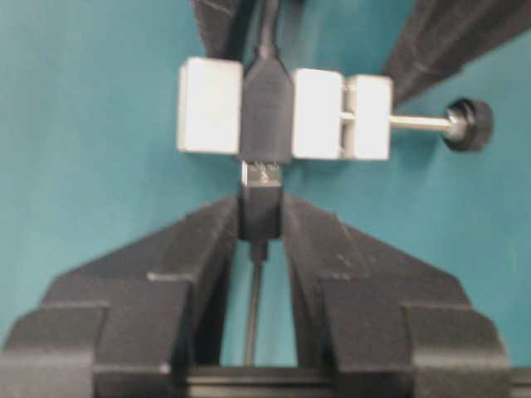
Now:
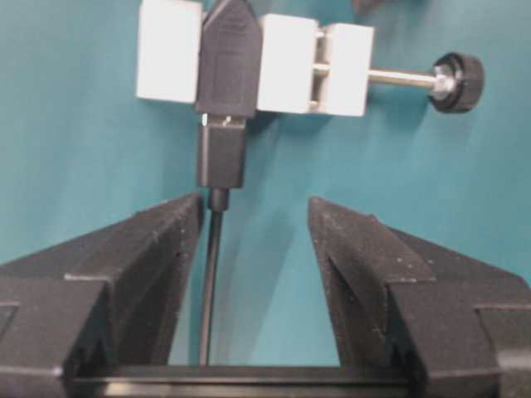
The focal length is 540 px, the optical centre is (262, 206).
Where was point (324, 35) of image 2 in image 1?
[349, 87]
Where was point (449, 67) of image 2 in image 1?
[460, 111]
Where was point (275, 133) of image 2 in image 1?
[303, 174]
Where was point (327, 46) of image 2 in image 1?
[352, 97]
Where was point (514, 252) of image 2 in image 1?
out of view
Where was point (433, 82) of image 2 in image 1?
[447, 125]
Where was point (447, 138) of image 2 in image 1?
[461, 176]
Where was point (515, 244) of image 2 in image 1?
out of view
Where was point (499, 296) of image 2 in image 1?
on the gripper
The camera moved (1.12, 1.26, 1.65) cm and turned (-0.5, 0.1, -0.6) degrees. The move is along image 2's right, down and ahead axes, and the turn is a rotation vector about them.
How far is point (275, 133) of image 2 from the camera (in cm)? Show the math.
In image 1: (303, 174)
Lens distortion: small
Without the rotation = (303, 174) rotated by (0.5, -0.1, 0.6) degrees = (302, 170)
Shift in y = 170 − 133 = 37 px
Pixels from centre = 170 − 206 = -36 px
Depth = (focal length × move down − pixels from centre × move ahead) ÷ shift = (540 × 1.26 − (-36) × 1.65) ÷ 37 = (680.4 − (-59.4)) ÷ 37 = 739.8 ÷ 37 = 20.0 cm
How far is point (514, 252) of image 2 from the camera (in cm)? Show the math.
In image 1: out of view, so can't triangulate
Depth by eye ≈ 22.5 cm
